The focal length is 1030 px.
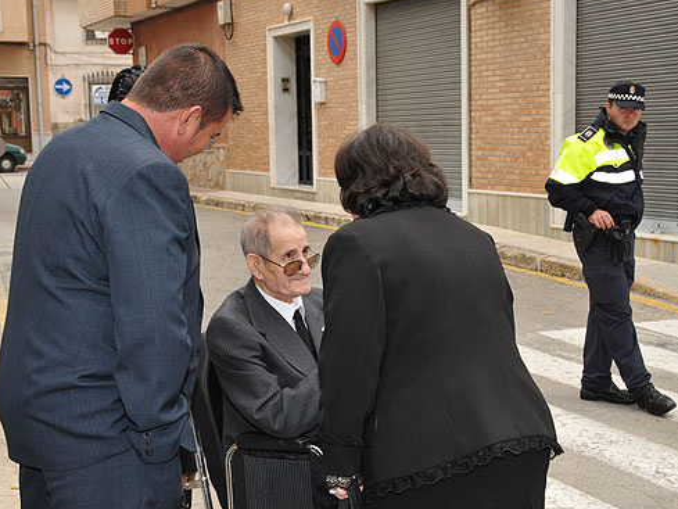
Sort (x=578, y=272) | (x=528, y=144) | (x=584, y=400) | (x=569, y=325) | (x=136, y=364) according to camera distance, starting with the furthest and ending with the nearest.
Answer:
(x=528, y=144), (x=578, y=272), (x=569, y=325), (x=584, y=400), (x=136, y=364)

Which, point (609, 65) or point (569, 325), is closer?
point (569, 325)

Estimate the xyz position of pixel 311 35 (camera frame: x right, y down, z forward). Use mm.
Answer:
(-506, -3999, 18812)

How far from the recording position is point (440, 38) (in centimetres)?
1558

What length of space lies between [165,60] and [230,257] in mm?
10156

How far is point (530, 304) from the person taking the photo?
981cm

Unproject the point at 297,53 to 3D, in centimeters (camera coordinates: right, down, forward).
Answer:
(-83, -402, 2060)

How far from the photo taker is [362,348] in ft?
8.44

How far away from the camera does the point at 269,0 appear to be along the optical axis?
66.2 ft

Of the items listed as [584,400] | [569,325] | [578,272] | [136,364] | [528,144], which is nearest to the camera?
[136,364]

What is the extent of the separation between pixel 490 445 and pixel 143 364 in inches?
34.2

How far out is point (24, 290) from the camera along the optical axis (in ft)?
8.35

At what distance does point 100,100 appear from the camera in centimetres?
2819

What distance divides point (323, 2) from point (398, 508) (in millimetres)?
16502

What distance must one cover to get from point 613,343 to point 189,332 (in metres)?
4.23

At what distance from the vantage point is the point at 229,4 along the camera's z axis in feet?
70.9

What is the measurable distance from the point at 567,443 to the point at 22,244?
395cm

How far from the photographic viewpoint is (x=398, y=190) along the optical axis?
8.90 ft

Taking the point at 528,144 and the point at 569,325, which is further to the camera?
the point at 528,144

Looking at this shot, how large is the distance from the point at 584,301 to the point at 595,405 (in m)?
3.47

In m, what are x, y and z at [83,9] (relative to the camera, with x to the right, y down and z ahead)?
(-7.14, -6.87, 28.74)

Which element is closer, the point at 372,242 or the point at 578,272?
the point at 372,242

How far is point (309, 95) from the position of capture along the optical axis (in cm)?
2046
